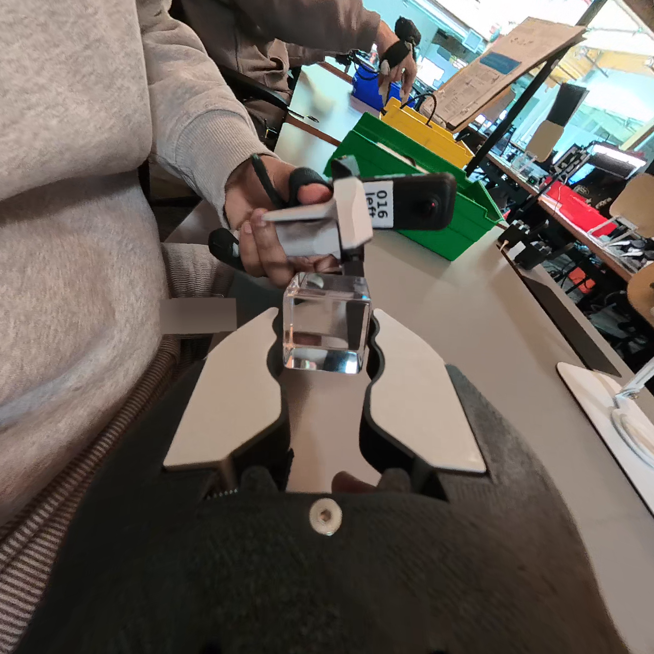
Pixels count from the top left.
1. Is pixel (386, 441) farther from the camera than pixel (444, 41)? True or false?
false
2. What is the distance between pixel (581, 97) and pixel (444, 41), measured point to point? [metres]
That's roughly 4.32 m.
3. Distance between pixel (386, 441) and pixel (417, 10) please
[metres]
roughly 7.06 m
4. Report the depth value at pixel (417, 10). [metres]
The depth is 4.53 m.
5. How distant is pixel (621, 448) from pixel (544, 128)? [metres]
About 2.90 m.
